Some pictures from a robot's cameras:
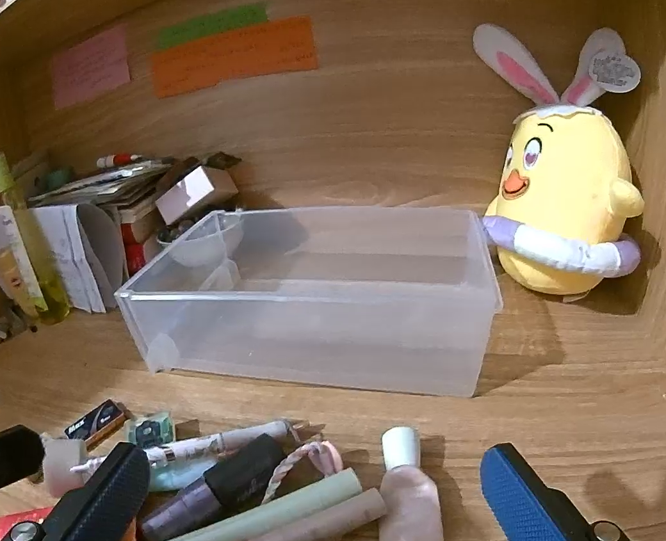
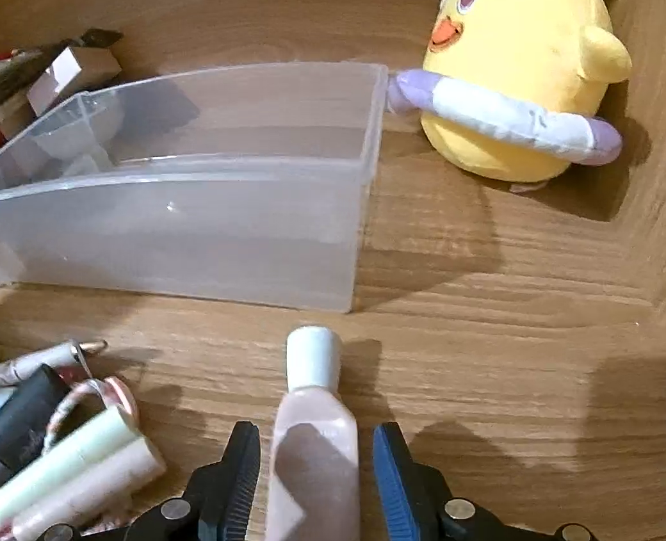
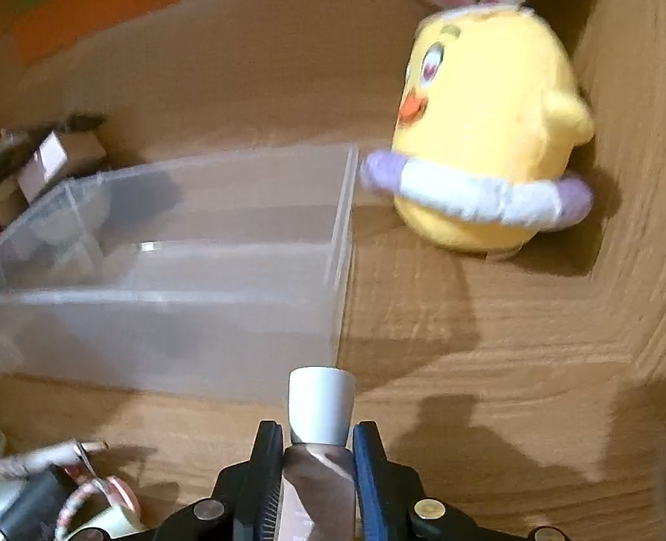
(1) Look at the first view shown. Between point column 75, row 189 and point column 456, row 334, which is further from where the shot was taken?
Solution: My answer is point column 75, row 189.
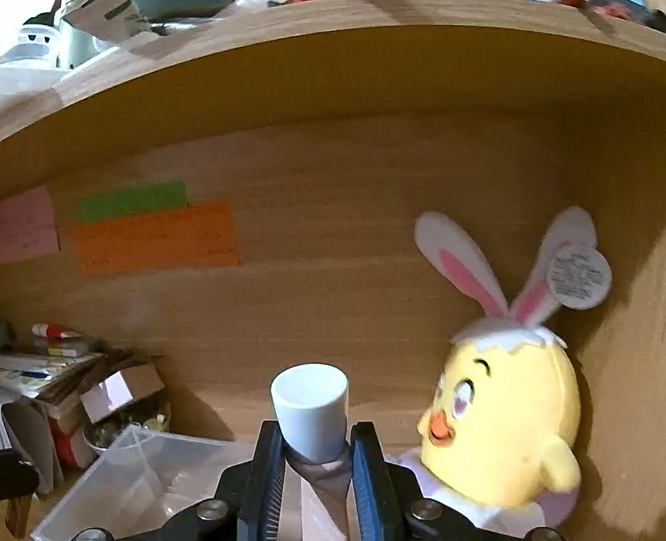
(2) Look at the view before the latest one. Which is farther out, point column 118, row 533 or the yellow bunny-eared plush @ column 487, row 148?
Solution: It would be the yellow bunny-eared plush @ column 487, row 148.
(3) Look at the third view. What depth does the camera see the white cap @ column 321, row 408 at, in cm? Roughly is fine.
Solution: I'd estimate 12 cm.
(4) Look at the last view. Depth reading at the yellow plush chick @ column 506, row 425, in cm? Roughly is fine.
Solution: Looks like 24 cm.
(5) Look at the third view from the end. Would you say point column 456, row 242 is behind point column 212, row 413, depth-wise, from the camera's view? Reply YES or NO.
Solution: YES
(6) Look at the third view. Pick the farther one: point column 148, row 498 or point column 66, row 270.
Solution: Point column 66, row 270 is farther.
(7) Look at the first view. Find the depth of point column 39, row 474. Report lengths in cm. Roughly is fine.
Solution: About 20 cm from the camera.
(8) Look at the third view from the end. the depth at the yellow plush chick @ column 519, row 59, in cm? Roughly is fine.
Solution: Somewhere near 18 cm.
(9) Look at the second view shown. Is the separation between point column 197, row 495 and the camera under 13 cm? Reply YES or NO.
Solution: YES
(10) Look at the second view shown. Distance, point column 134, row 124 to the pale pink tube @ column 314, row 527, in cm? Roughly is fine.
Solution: Around 32 cm, point to point.
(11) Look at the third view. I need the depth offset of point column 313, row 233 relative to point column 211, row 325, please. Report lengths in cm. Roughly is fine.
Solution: Point column 313, row 233 is 15 cm farther back.
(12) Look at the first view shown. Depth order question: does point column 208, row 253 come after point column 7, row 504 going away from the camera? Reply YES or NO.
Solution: YES
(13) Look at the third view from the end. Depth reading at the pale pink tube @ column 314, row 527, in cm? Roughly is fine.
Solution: Approximately 9 cm.
